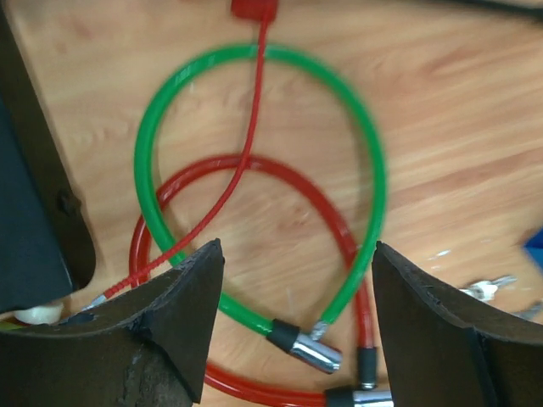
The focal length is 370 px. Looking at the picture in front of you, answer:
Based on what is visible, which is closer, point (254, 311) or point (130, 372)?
point (130, 372)

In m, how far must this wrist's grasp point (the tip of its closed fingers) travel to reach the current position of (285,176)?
0.14

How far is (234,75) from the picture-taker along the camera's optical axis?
296mm

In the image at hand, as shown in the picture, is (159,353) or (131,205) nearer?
(159,353)

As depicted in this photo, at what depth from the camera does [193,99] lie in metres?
0.29

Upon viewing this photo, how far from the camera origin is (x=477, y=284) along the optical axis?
11.32 inches

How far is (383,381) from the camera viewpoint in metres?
0.28

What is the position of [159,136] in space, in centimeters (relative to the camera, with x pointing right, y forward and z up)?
(-8.6, 29.4, 5.3)

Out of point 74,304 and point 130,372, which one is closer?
point 130,372

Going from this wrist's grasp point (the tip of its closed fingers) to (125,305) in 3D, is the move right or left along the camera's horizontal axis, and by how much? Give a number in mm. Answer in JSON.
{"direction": "left", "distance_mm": 44}

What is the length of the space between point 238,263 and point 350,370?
0.12 m

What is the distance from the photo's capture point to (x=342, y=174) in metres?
0.29

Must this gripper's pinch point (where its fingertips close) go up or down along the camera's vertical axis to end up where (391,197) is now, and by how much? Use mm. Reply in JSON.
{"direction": "up", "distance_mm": 24}

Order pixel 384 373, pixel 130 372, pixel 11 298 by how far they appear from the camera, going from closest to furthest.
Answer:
pixel 130 372 → pixel 11 298 → pixel 384 373

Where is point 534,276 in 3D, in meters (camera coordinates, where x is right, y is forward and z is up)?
(0.223, 0.290, -0.062)

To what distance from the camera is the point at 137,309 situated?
83mm

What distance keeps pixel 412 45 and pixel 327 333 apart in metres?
0.25

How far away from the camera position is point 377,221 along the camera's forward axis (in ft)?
0.89

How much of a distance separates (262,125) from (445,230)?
0.17 metres

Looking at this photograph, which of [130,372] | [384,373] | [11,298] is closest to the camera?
[130,372]

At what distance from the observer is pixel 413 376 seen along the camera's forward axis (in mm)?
93

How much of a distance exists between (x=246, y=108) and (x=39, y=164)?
0.15 m

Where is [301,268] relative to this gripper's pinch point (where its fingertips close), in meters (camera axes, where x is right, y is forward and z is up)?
(0.013, 0.142, -0.033)

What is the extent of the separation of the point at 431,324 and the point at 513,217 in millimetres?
271

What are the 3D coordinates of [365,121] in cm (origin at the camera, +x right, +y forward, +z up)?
(7.3, 27.9, 6.3)

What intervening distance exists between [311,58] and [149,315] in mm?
254

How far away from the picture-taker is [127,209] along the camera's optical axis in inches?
11.48
